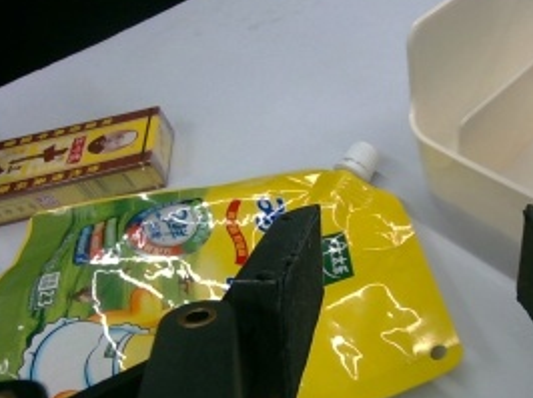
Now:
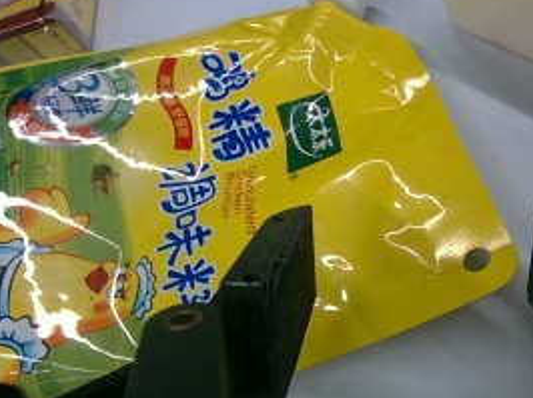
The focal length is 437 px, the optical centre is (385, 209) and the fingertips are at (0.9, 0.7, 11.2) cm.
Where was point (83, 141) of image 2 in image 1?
[173, 257]
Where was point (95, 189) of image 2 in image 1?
[180, 290]
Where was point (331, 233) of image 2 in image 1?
[346, 330]
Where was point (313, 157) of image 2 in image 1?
[334, 277]
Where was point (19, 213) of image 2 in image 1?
[128, 304]
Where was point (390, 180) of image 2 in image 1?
[386, 298]
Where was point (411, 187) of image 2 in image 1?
[400, 302]
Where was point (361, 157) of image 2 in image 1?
[367, 280]
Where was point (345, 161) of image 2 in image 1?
[356, 282]
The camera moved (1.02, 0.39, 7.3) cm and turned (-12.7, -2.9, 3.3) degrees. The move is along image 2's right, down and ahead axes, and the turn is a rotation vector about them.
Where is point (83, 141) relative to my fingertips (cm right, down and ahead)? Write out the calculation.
In image 1: (173, 257)
Lens distortion: small
Corrected for the turn = (173, 257) rotated by (12.7, 2.9, -3.3) degrees = (200, 171)
Shift in x = 200 − 83 = 117 px
Pixels from centre = 200 − 385 = -185 px
Depth = (focal length × move right − pixels from centre × move ahead) / shift = (437 × 1.02 − (-185) × 7.3) / 117 = (445.74 − (-1350.5)) / 117 = 1796.24 / 117 = 15.4 cm
Right of the camera ≈ -10.8 cm
Down from the camera ≈ -2.5 cm
From the fingertips = (right, down, depth) − fingertips = (-10.8, -2.5, 15.4) − (0.9, 0.7, 11.2) = (-11.7, -3.2, 4.2) cm
Would the fingertips close on that exact spot? no
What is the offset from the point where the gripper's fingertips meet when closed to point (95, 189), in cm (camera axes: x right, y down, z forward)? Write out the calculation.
In image 1: (180, 290)
Lens distortion: small
Corrected for the turn = (180, 290) rotated by (12.7, 2.9, -3.3) degrees = (212, 202)
Shift in x = 212 − 95 = 117 px
Pixels from centre = 212 − 385 = -173 px
Depth = (focal length × move right − pixels from centre × move ahead) / shift = (437 × 1.02 − (-173) × 7.3) / 117 = (445.74 − (-1262.9)) / 117 = 1708.64 / 117 = 14.6 cm
Right of the camera = (x − centre x) × depth / focal length = (95 − 385) × 14.6 / 437 = -9.7 cm
Down from the camera = (y − centre y) × depth / focal length = (189 − 209) × 14.6 / 437 = -0.7 cm
From the fingertips = (right, down, depth) − fingertips = (-9.7, -0.7, 14.6) − (0.9, 0.7, 11.2) = (-10.6, -1.4, 3.4) cm
Would the fingertips close on that exact spot? no
